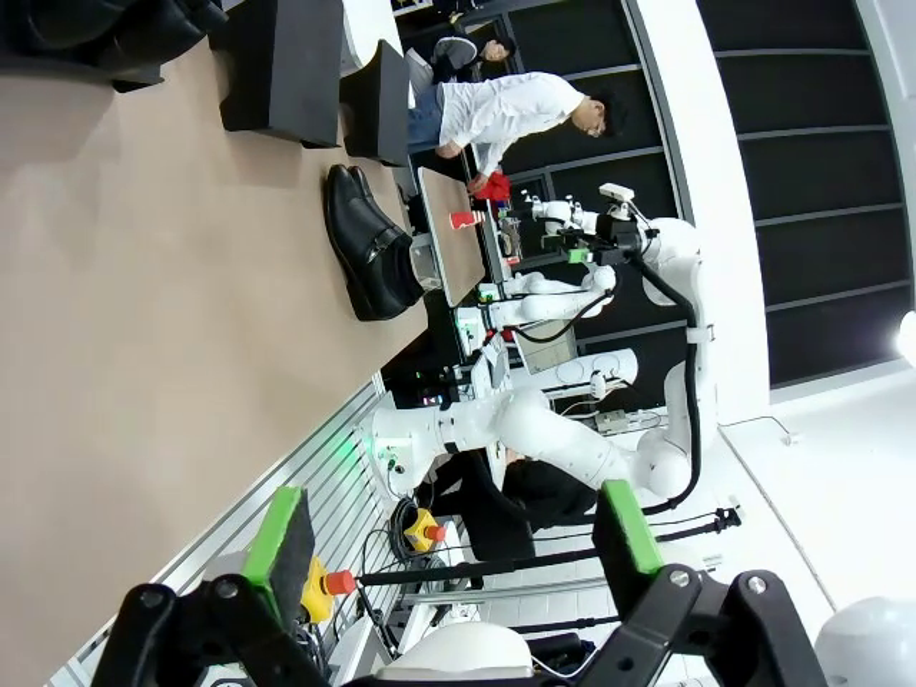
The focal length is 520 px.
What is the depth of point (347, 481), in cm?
98.8
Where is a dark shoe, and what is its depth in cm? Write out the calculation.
Location: (369, 246)
Edge pixels: (346, 168), (396, 315)
Size in pixels = sqrt((396 - 346)^2 + (315 - 168)^2) = 155 px
True size: about 26.2 cm
Depth = focal length * true size / size in pixels = 520 * 26.2 / 155 = 87.9 cm
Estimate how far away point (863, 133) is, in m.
3.221
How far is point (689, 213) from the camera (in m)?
3.786
